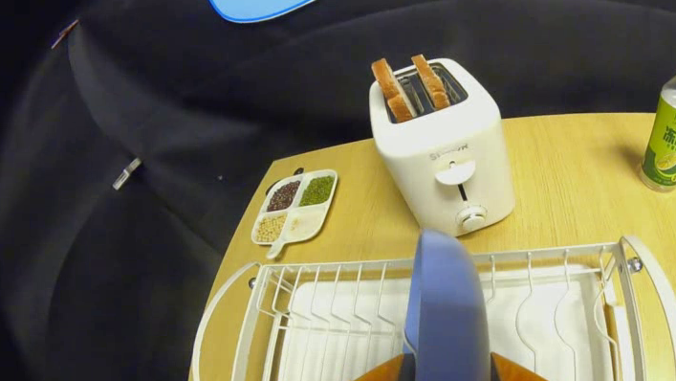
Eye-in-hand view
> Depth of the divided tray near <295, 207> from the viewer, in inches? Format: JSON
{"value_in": 20.7}
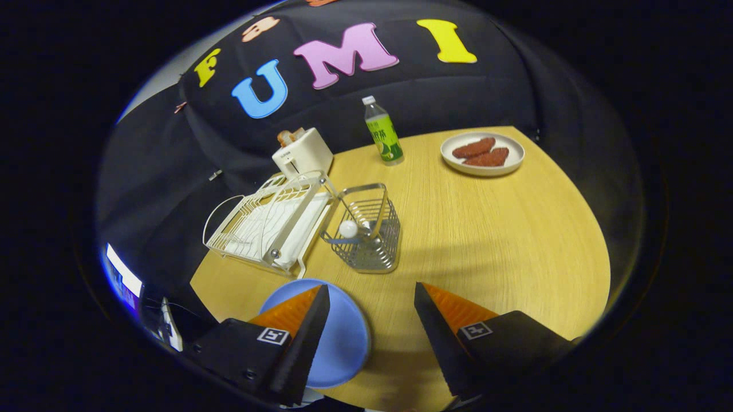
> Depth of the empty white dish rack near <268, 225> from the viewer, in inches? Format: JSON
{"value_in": 18.3}
